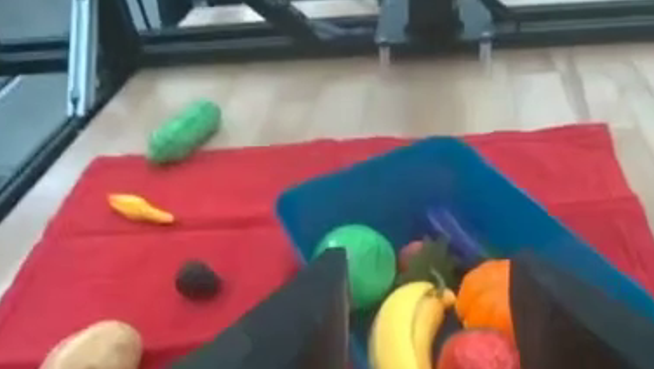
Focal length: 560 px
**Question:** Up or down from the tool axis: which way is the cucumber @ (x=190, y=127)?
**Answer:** Down.

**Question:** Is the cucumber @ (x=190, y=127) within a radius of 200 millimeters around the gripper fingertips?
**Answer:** Nope.

